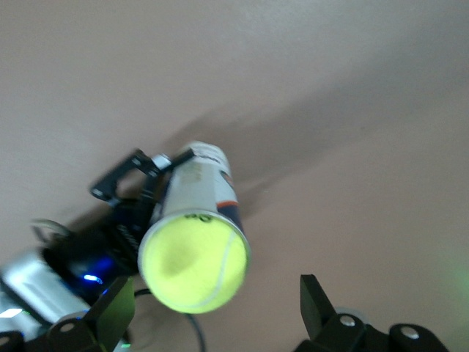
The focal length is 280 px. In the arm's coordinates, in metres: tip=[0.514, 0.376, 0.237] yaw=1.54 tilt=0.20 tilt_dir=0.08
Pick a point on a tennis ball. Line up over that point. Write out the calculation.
Tennis ball: at (194, 254)
Going straight down, the gripper lands at: (218, 260)
Gap right in the image ≈ -0.015 m
Gap up in the image ≈ 0.005 m
Image right, in the arm's axes = (cos(yaw), sin(yaw)) = (cos(1.54), sin(1.54)) = (0.031, 1.000)
Image up, in the arm's axes = (-sin(yaw), cos(yaw)) = (-1.000, 0.031)
Move = gap right × image right + gap up × image up = -0.015 × (0.031, 1.000) + 0.005 × (-1.000, 0.031) = (-0.005, -0.015) m
Goal = tip + move = (0.514, 0.376) + (-0.005, -0.015) = (0.509, 0.361) m
Length of the move = √((-0.005)² + (-0.015)²) = 0.016 m
Lined up already (within 0.02 m)? 0.016 < 0.02, so yes
